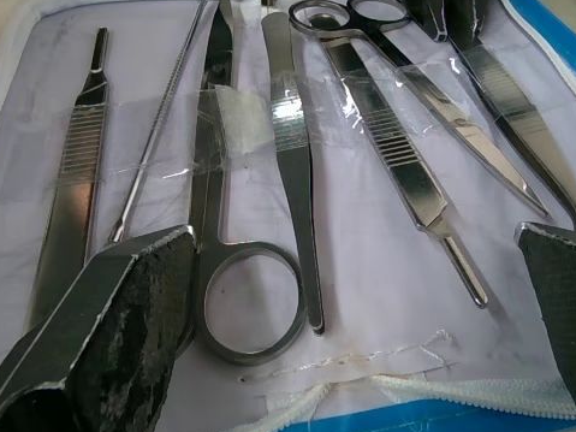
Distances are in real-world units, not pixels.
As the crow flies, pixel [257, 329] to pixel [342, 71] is 86 mm.
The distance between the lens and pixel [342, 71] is 146 mm.
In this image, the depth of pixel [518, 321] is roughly 92 mm.
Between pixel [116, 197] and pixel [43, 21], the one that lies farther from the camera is pixel [43, 21].
